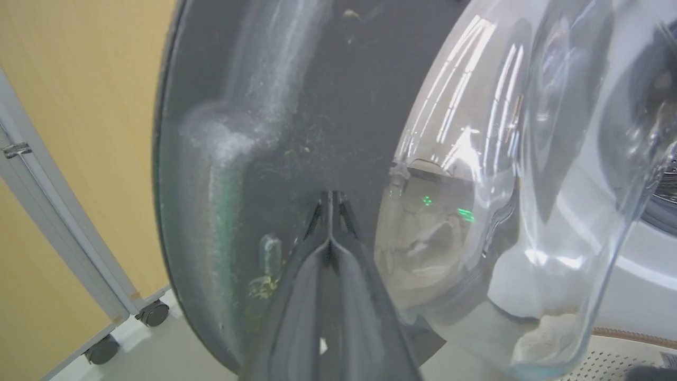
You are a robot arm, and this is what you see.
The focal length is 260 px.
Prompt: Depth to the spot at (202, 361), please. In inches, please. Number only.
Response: 22.8

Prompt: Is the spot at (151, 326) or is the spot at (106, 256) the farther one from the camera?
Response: spot at (151, 326)

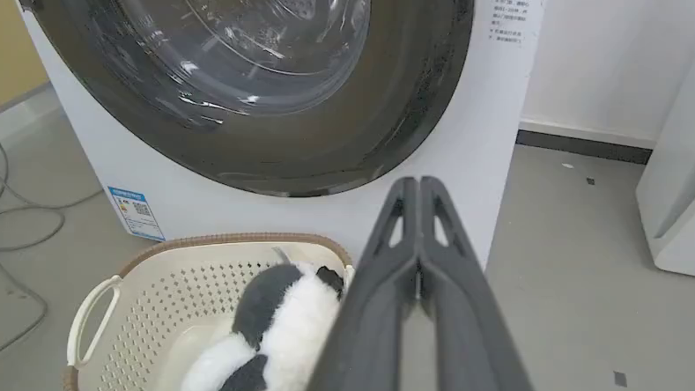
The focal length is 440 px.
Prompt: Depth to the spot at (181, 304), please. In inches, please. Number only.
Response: 26.3

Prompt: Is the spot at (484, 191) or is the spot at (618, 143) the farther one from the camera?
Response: spot at (618, 143)

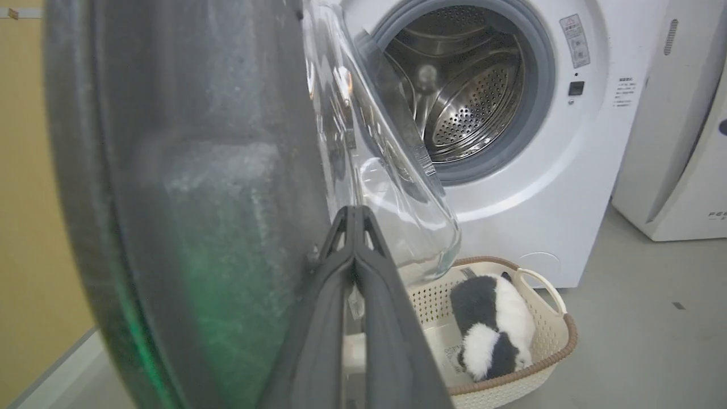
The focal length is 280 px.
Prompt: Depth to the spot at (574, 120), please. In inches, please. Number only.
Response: 18.5

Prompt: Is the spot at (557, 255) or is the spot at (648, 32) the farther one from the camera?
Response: spot at (557, 255)

